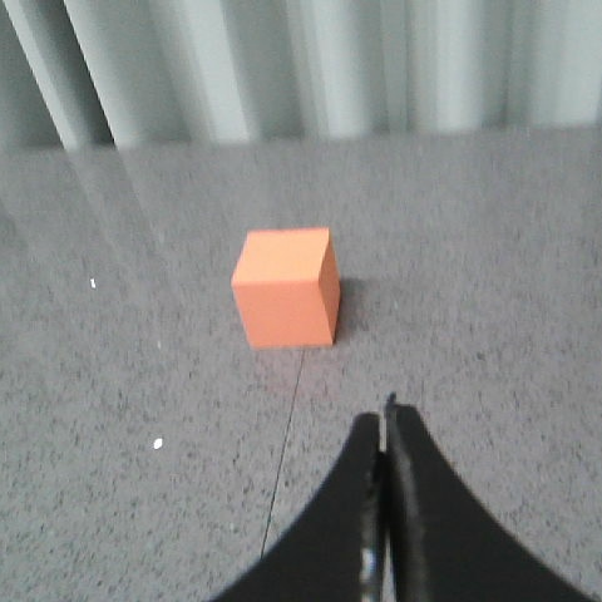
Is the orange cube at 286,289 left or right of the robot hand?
Left.

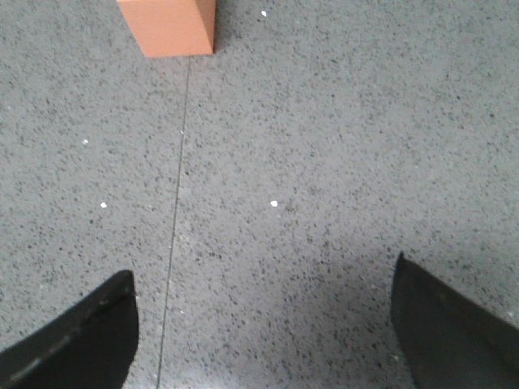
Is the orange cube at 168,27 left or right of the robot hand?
Left.

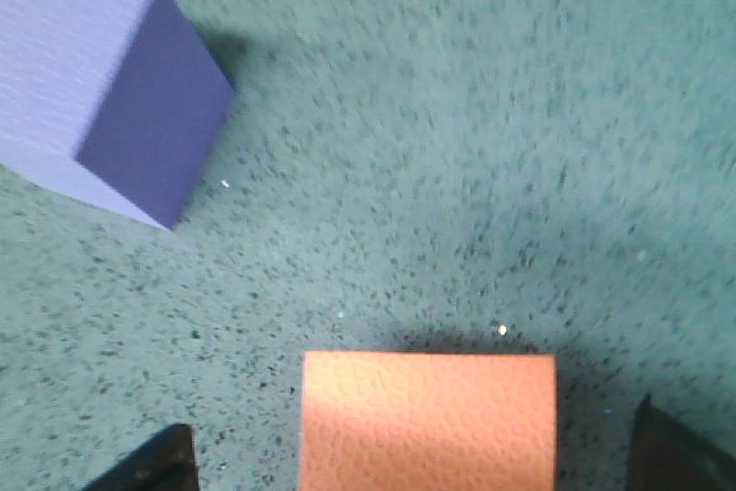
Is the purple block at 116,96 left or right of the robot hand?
Left.

